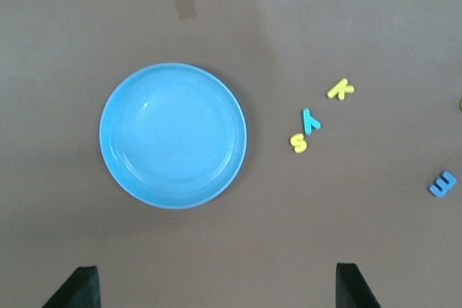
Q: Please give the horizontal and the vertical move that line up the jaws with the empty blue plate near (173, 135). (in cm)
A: 9.1 cm left, 0.7 cm up.
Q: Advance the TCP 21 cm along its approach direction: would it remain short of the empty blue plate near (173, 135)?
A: Yep.
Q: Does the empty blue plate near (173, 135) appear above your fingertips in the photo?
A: Yep.
